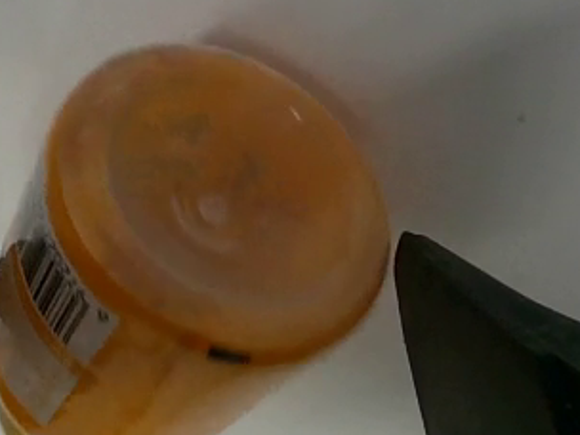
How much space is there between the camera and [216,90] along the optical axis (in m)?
0.145

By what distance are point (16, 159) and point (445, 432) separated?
0.148 meters

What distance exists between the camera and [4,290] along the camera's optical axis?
0.137 meters

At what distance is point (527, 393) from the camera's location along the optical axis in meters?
0.092

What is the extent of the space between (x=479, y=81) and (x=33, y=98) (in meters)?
0.118

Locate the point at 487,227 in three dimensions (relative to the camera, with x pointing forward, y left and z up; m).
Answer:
(0.178, -0.045, -0.002)

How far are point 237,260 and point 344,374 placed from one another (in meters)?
0.091

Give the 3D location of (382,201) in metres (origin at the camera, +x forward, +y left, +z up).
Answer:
(0.168, -0.020, 0.004)

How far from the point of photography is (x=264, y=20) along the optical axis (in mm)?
169

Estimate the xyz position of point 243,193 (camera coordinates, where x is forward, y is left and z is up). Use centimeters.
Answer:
(14.0, 0.9, 0.5)

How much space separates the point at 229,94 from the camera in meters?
0.146

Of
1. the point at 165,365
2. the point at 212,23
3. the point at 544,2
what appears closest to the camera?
the point at 165,365

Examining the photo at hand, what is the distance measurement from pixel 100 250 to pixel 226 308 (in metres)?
0.023

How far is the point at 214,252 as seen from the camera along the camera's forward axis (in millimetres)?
131

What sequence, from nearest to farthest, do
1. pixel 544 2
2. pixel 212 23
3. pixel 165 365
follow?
pixel 165 365, pixel 544 2, pixel 212 23

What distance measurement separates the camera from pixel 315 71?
171mm

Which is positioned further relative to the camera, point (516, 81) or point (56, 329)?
point (516, 81)

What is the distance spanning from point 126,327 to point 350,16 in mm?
84

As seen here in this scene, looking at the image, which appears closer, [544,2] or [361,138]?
[544,2]

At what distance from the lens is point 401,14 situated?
0.159 m

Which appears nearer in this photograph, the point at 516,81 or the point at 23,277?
the point at 23,277

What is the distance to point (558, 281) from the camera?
0.590 feet

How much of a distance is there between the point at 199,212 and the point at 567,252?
3.49 inches
